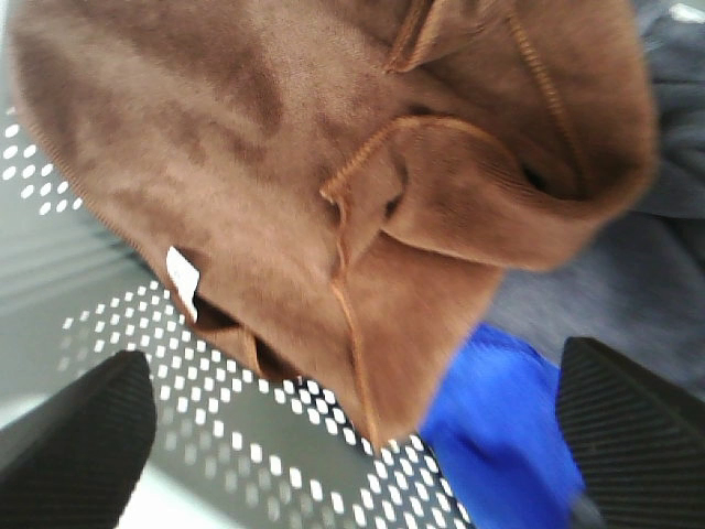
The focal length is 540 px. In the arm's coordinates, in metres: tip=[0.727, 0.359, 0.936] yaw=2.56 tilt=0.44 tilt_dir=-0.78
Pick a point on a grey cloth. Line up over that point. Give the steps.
Grey cloth: at (617, 276)
Going straight down, the gripper lands at: (465, 248)
Gap right in the image ≈ 0.057 m
Gap up in the image ≈ -0.009 m
Image right, in the arm's axes = (cos(yaw), sin(yaw)) = (cos(2.56), sin(2.56)) = (-0.836, 0.549)
Image up, in the arm's axes = (-sin(yaw), cos(yaw)) = (-0.549, -0.836)
Move = gap right · image right + gap up · image up = 0.057 · (-0.836, 0.549) + (-0.009) · (-0.549, -0.836) = (-0.043, 0.039) m
Goal = tip + move = (0.727, 0.359) + (-0.043, 0.039) = (0.684, 0.398) m
Distance to move = √((-0.043)² + 0.039²) = 0.058 m
Lined up already (within 0.02 m)? 0.058 ≥ 0.02, so no
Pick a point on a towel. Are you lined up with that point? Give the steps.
Towel: at (331, 187)
Going straight down, the gripper lands at: (465, 248)
Gap right in the image ≈ -0.040 m
Gap up in the image ≈ 0.030 m
Image right, in the arm's axes = (cos(yaw), sin(yaw)) = (cos(2.56), sin(2.56)) = (-0.836, 0.549)
Image up, in the arm's axes = (-sin(yaw), cos(yaw)) = (-0.549, -0.836)
Move = gap right · image right + gap up · image up = -0.040 · (-0.836, 0.549) + 0.030 · (-0.549, -0.836) = (0.017, -0.047) m
Goal = tip + move = (0.727, 0.359) + (0.017, -0.047) = (0.744, 0.312) m
Distance to move = √(0.017² + (-0.047)²) = 0.050 m
Lined up (within 0.02 m)? 0.050 ≥ 0.02, so no
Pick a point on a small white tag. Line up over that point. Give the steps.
Small white tag: at (181, 278)
Going straight down, the gripper lands at: (465, 248)
Gap right in the image ≈ -0.155 m
Gap up in the image ≈ -0.040 m
Image right, in the arm's axes = (cos(yaw), sin(yaw)) = (cos(2.56), sin(2.56)) = (-0.836, 0.549)
Image up, in the arm's axes = (-sin(yaw), cos(yaw)) = (-0.549, -0.836)
Move = gap right · image right + gap up · image up = -0.155 · (-0.836, 0.549) + (-0.040) · (-0.549, -0.836) = (0.152, -0.052) m
Goal = tip + move = (0.727, 0.359) + (0.152, -0.052) = (0.879, 0.307) m
Distance to move = √(0.152² + (-0.052)²) = 0.161 m
Lined up already (within 0.02 m)? 0.161 ≥ 0.02, so no
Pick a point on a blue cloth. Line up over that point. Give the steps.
Blue cloth: at (496, 418)
Going straight down, the gripper lands at: (465, 248)
Gap right in the image ≈ 0.017 m
Gap up in the image ≈ -0.082 m
Image right, in the arm's axes = (cos(yaw), sin(yaw)) = (cos(2.56), sin(2.56)) = (-0.836, 0.549)
Image up, in the arm's axes = (-sin(yaw), cos(yaw)) = (-0.549, -0.836)
Move = gap right · image right + gap up · image up = 0.017 · (-0.836, 0.549) + (-0.082) · (-0.549, -0.836) = (0.031, 0.078) m
Goal = tip + move = (0.727, 0.359) + (0.031, 0.078) = (0.758, 0.437) m
Distance to move = √(0.031² + 0.078²) = 0.084 m
Lined up already (within 0.02 m)? 0.084 ≥ 0.02, so no
